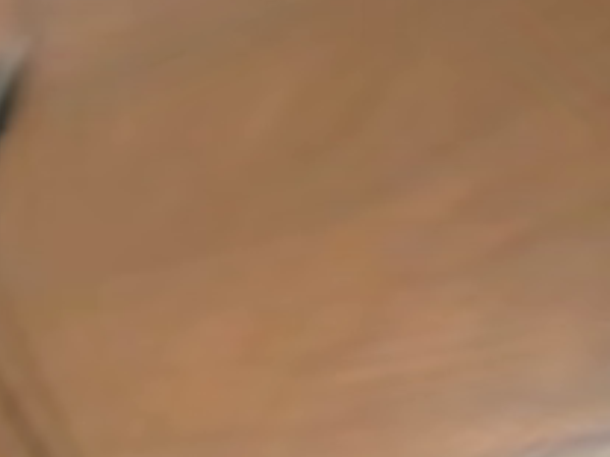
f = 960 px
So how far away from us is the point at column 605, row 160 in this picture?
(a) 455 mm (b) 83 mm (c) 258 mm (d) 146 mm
(c) 258 mm
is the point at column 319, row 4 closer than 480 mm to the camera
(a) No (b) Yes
(b) Yes
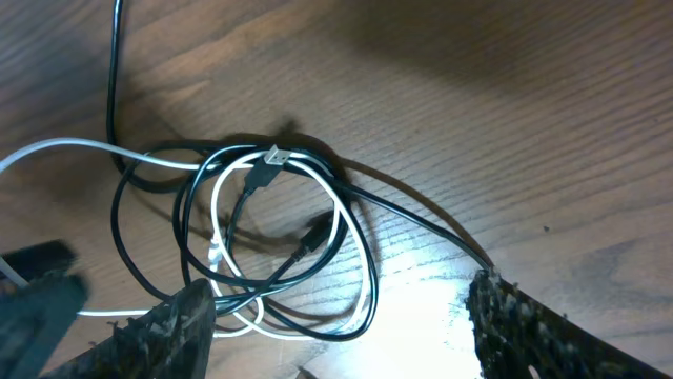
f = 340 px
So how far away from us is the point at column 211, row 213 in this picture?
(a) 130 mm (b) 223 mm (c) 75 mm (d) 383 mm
(b) 223 mm
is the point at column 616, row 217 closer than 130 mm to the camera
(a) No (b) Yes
(a) No
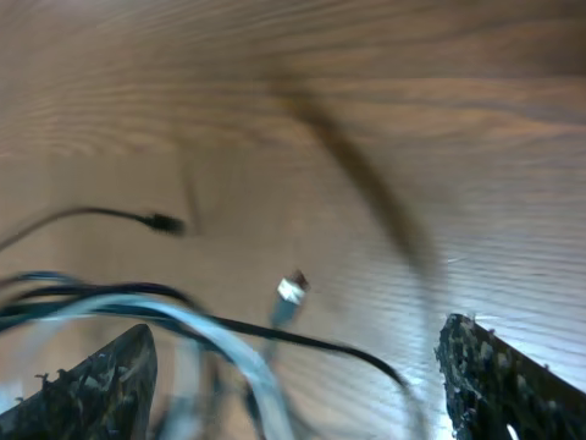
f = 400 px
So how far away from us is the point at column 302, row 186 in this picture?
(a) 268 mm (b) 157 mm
(a) 268 mm
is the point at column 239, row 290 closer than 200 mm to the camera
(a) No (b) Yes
(a) No
